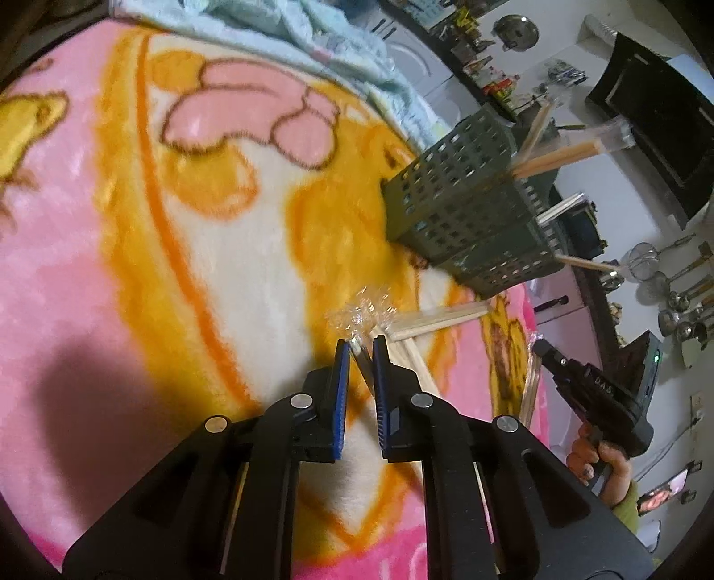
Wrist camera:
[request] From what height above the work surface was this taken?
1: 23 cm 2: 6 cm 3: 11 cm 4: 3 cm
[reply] 3
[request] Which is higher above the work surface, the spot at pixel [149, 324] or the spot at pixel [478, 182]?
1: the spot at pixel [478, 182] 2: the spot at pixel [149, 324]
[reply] 1
